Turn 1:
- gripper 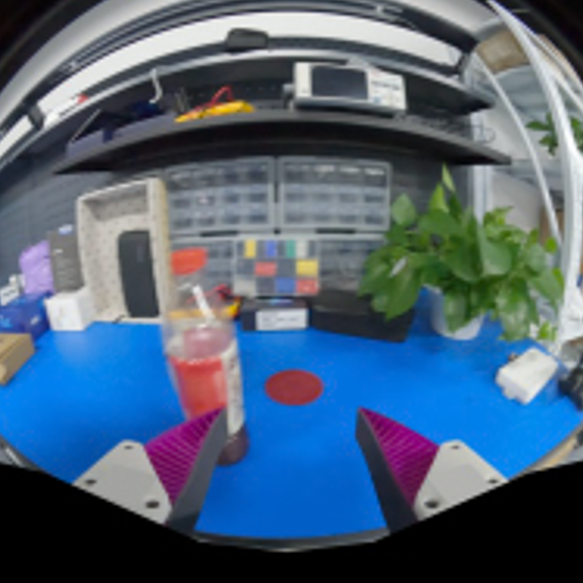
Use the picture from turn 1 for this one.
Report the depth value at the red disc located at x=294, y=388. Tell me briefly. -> About 401 millimeters from the camera.
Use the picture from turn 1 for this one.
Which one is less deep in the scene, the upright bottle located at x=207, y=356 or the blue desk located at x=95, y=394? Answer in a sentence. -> The upright bottle is nearer the lens.
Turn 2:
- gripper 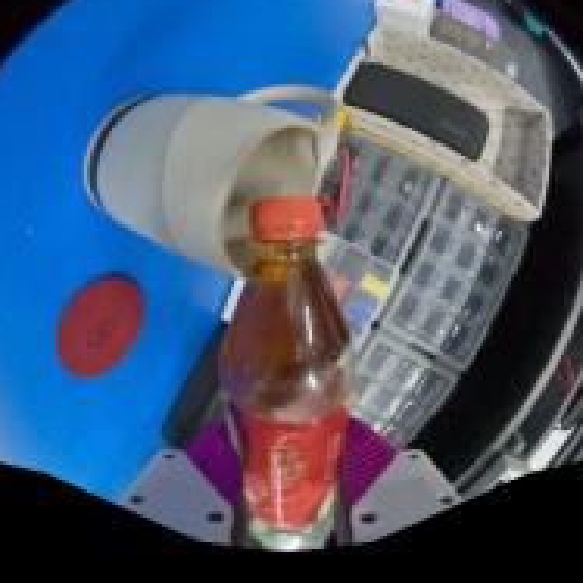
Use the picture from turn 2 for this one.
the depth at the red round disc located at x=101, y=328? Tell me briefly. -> About 168 millimeters.
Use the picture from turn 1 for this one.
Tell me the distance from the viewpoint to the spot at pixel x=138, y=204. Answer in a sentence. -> Its depth is about 597 millimeters.
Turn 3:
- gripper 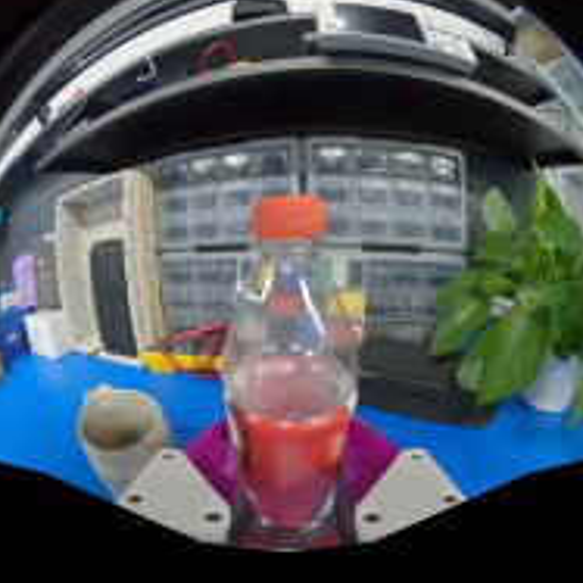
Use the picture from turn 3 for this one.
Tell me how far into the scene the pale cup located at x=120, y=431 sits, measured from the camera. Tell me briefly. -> About 173 millimeters from the camera.
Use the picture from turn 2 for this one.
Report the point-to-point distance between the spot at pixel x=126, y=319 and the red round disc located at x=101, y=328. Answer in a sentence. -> I get 27 millimeters.
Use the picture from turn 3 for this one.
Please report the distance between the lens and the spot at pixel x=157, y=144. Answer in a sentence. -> It's 504 millimeters away.
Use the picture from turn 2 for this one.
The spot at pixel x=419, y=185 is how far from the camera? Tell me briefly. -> Roughly 380 millimeters from the viewpoint.
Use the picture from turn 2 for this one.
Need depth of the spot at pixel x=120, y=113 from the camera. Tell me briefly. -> 99 millimeters from the camera.
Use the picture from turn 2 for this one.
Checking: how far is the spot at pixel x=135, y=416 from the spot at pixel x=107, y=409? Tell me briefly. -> Looks like 62 millimeters.
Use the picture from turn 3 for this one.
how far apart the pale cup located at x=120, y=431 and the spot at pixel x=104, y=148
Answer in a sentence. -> I get 559 millimeters.
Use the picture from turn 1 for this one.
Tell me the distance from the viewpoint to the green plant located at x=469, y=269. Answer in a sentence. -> That's 348 millimeters.
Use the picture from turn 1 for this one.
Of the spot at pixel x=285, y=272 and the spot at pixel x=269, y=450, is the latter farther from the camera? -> no
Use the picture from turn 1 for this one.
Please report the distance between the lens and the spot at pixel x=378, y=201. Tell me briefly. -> Close to 634 millimeters.
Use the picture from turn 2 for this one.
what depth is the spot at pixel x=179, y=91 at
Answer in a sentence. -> I'd say 132 millimeters.
